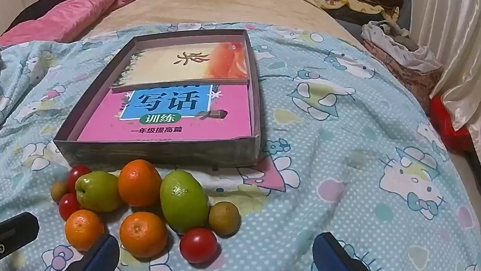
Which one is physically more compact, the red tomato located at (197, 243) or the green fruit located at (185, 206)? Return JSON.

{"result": "red tomato"}

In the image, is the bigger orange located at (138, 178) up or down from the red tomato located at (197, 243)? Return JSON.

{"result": "up"}

